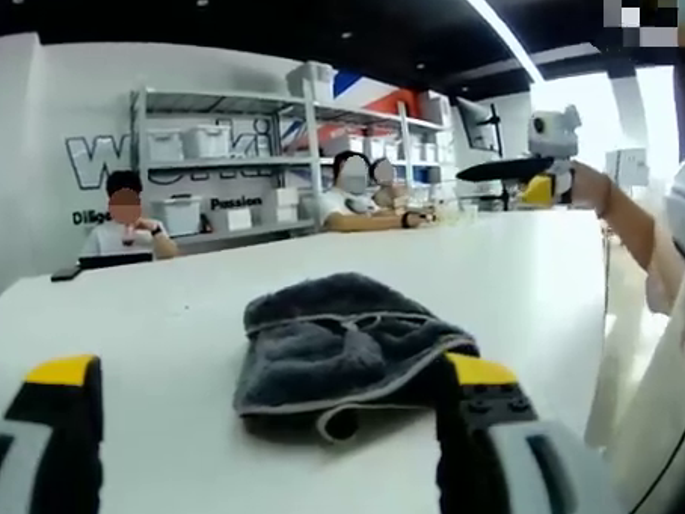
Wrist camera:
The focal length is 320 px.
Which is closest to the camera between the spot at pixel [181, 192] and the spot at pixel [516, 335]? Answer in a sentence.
The spot at pixel [516, 335] sits closer.

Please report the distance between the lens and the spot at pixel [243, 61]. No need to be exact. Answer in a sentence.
It's 305 cm away.

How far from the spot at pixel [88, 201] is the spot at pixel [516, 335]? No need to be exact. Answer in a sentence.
That's roughly 298 cm.

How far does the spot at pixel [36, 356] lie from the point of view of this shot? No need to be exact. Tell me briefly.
28 cm or so.

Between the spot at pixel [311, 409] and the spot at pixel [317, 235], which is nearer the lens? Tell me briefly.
Going with the spot at pixel [311, 409].

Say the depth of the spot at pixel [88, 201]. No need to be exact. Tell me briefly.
Looks like 206 cm.

